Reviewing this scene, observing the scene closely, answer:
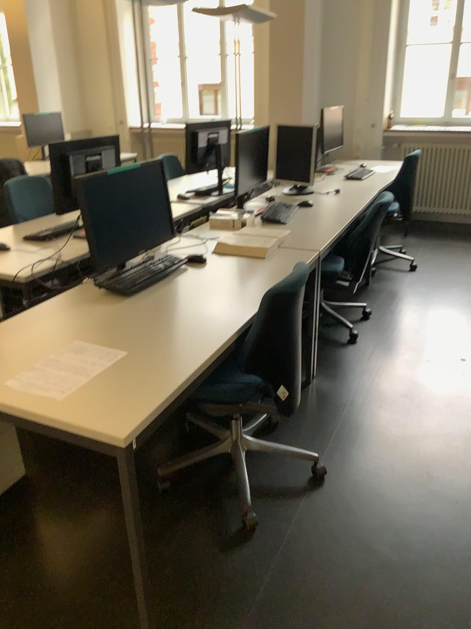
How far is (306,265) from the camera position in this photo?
7.83 ft

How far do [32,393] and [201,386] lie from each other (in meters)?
0.73

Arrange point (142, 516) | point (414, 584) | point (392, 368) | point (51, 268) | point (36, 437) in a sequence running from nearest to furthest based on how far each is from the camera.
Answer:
point (414, 584) → point (142, 516) → point (36, 437) → point (51, 268) → point (392, 368)

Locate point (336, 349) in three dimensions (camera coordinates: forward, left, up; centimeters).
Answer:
(323, -63, -25)

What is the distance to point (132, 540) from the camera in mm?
1446

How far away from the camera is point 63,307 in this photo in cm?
204

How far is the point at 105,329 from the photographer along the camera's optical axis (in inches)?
72.7

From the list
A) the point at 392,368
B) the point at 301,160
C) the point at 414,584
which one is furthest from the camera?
the point at 301,160

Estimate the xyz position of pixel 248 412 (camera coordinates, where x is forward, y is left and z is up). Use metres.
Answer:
(1.99, -0.05, -0.40)

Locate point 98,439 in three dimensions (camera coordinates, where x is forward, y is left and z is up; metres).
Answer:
(1.27, 0.33, -0.32)

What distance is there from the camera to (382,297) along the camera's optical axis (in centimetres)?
405

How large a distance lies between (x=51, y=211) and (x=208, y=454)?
7.49ft

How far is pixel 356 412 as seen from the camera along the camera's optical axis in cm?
259

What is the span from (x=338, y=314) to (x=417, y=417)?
1.18 m

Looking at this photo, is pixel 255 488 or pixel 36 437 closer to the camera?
pixel 255 488

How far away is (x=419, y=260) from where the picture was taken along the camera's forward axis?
481 centimetres

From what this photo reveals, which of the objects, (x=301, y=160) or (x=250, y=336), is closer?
(x=250, y=336)

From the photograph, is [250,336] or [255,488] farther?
[255,488]

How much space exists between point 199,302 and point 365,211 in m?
1.81

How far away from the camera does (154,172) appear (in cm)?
226

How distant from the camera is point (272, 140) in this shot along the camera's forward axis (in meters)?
3.82

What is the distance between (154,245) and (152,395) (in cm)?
105

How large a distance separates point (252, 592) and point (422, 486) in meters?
0.83
